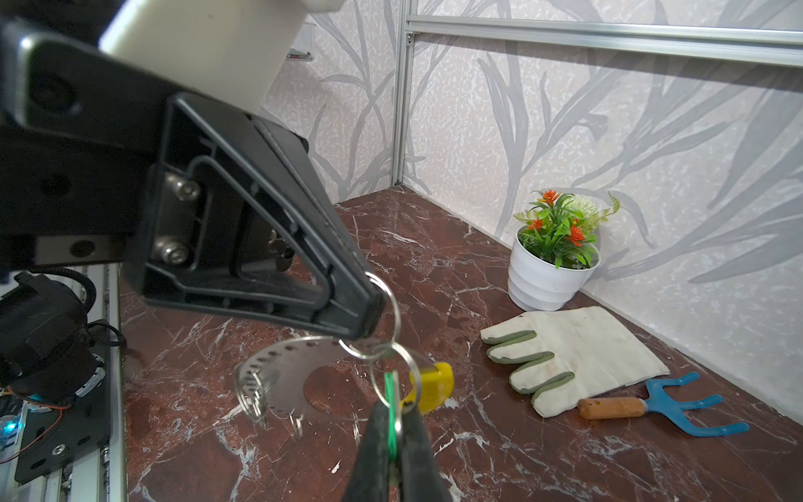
Q: I need the green tag at pixel 391,436 at the flower pot at pixel 542,286. Do I move it left or right in the picture?
A: right
Q: What depth direction, closer to the camera or farther from it, takes the flower pot at pixel 542,286 to the green tag at pixel 391,436?
A: closer
